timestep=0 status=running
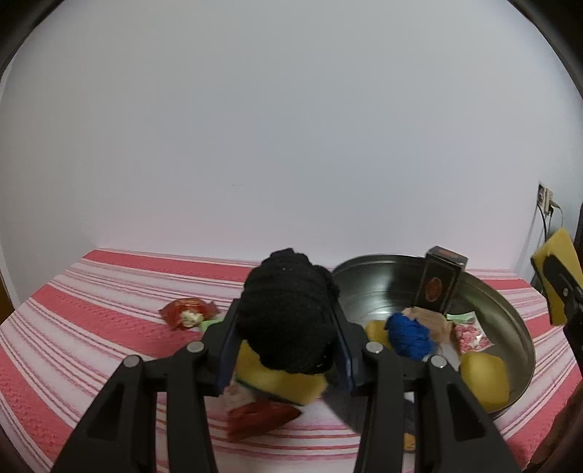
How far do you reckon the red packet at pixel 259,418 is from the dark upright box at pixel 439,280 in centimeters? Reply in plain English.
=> Somewhere around 25.9 centimetres.
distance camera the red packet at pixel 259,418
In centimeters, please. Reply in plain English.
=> It's 13.7 centimetres away.
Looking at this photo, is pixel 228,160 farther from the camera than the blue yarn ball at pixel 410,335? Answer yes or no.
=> Yes
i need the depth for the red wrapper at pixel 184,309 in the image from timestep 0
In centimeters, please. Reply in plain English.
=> The red wrapper at pixel 184,309 in the image from timestep 0 sits about 23.1 centimetres away.
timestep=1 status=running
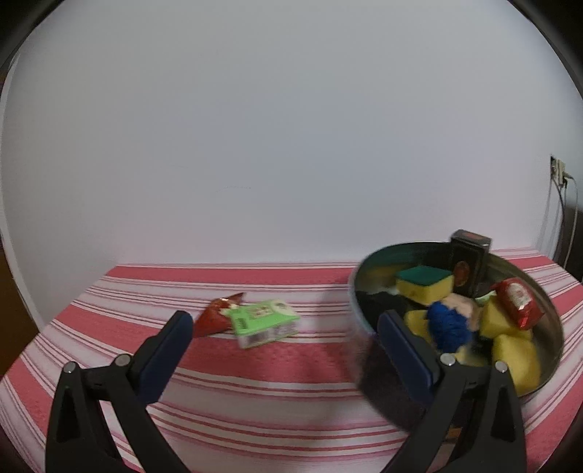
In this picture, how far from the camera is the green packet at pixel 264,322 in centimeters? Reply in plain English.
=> The green packet at pixel 264,322 sits about 22.3 centimetres away.
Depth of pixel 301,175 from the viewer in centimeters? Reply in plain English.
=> Estimated at 35.1 centimetres.
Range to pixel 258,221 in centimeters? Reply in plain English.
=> Somewhere near 38.7 centimetres.
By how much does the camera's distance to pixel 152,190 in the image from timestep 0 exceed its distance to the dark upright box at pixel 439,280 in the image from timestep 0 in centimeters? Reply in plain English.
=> Approximately 11.4 centimetres.
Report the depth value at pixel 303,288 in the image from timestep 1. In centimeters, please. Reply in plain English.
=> Roughly 32.4 centimetres.
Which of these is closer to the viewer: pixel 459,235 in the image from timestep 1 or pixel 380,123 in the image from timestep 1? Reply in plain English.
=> Closer: pixel 459,235 in the image from timestep 1
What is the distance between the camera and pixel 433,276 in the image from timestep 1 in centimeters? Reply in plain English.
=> About 24.0 centimetres.
